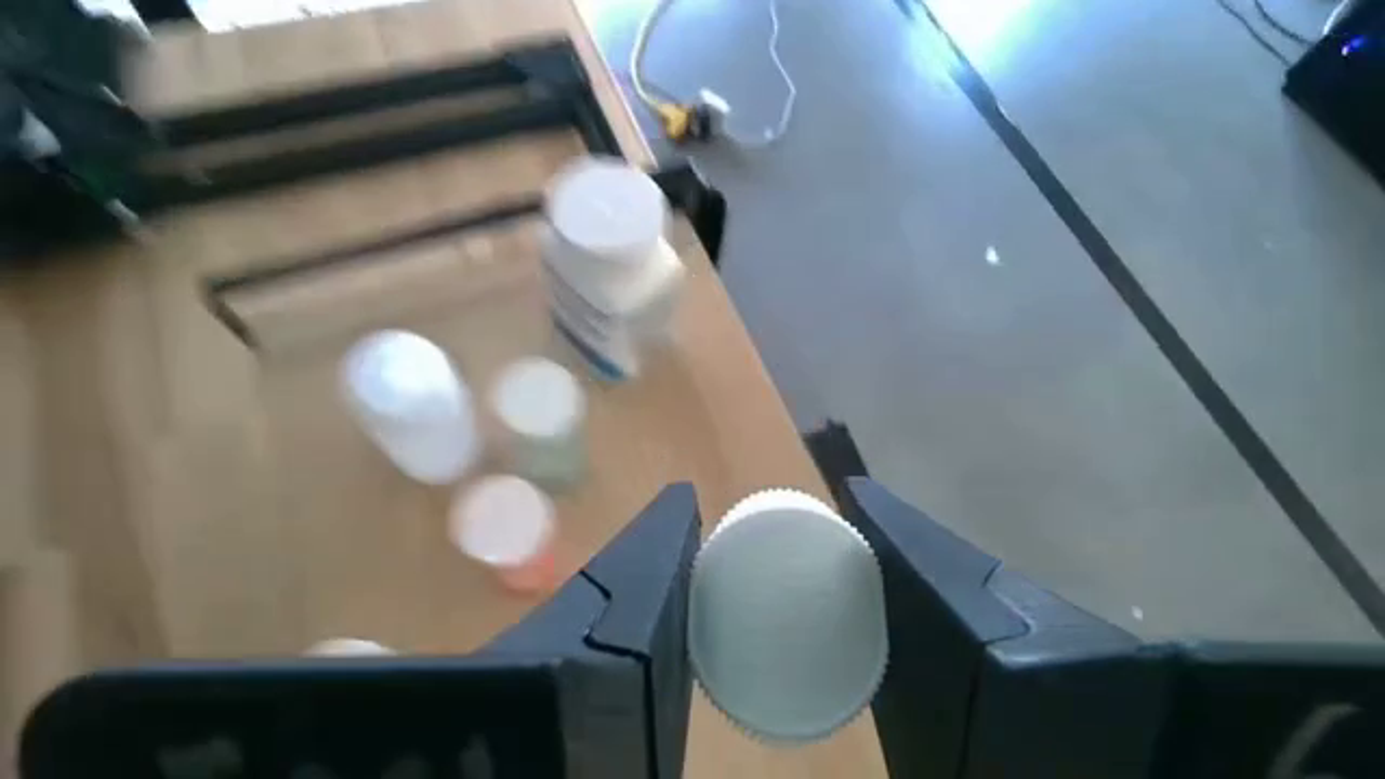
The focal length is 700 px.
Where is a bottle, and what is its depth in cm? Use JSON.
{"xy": [613, 267], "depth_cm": 23.7}
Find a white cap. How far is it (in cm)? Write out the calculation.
Pixel: (503, 509)
Opposite edges: (458, 498), (547, 542)
Span in pixels = √((547 − 458)² + (542 − 498)²) = 99 px
Actual span ≈ 3.0 cm
Depth = focal length × actual span ÷ span in pixels = 700 × 3.0 ÷ 99 = 21.2 cm
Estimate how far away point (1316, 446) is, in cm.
155.4
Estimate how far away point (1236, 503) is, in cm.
146.8
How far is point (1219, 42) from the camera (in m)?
2.217
